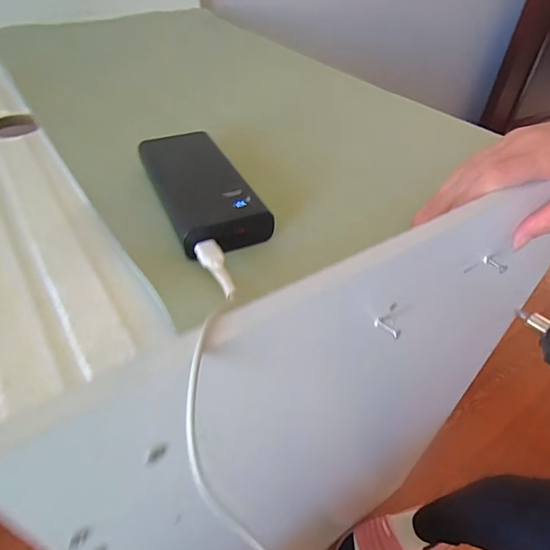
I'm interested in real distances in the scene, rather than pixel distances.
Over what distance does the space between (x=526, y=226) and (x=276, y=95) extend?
1.268 feet

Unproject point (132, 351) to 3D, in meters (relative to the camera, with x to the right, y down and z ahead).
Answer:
(-0.080, 0.043, 0.231)

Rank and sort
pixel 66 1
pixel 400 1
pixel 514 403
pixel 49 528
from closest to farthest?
1. pixel 49 528
2. pixel 66 1
3. pixel 514 403
4. pixel 400 1

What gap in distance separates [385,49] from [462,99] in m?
0.472

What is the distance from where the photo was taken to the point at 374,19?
4.539ft

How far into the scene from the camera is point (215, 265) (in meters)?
0.260

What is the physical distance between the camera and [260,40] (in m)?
0.685

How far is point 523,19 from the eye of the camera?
4.740 ft

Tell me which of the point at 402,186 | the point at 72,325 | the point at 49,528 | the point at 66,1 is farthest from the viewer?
the point at 66,1

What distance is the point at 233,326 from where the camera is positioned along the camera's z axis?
7.25 inches

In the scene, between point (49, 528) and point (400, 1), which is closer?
point (49, 528)

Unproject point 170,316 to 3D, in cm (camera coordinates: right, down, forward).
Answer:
(-6.1, 2.4, 24.0)

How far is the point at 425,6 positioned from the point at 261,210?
4.762ft

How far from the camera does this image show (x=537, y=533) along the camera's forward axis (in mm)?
456

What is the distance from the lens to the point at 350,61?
158.2cm

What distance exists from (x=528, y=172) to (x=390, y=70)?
156.0cm

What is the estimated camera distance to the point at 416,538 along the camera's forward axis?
737 mm

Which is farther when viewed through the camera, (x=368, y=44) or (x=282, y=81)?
(x=368, y=44)

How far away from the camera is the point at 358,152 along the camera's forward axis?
0.606 metres

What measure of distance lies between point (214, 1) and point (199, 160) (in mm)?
682

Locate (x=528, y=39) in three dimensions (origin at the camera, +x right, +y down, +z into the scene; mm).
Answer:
(935, -867, 1522)

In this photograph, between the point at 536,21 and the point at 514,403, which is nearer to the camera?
the point at 514,403

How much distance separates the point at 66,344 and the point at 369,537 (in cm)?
75.7
